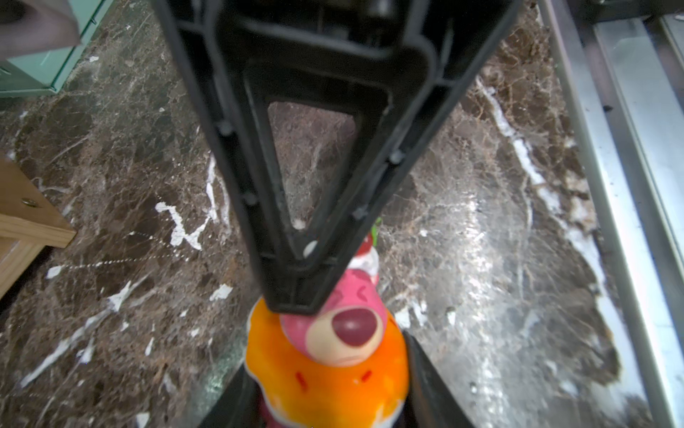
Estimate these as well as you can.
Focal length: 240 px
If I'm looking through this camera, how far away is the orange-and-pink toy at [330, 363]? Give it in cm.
It's 6.7 centimetres away.
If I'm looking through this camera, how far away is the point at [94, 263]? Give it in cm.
It's 15.0 centimetres away.
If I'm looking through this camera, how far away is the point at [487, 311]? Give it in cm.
It's 10.2 centimetres away.
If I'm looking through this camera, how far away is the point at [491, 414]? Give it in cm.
It's 9.1 centimetres away.
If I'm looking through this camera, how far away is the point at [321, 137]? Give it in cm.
It's 14.7 centimetres away.
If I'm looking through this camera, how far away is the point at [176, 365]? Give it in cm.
It's 12.0 centimetres away.
